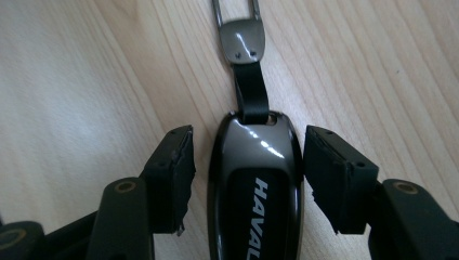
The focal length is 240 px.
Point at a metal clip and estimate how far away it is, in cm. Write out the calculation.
Location: (241, 40)
Edge pixels: (218, 34), (262, 26)
Size in the image = √((262 - 218)² + (34 - 26)²) = 45 px
Actual size ≈ 2.0 cm
Depth = focal length × actual size / size in the image = 240 × 2.0 / 45 = 10.7 cm
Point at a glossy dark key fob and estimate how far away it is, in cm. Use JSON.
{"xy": [254, 184], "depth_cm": 10.1}
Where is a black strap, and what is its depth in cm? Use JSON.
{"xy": [250, 92], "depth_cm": 10.0}
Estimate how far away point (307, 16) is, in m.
0.115
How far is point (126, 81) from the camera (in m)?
0.114
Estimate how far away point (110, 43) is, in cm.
11.4
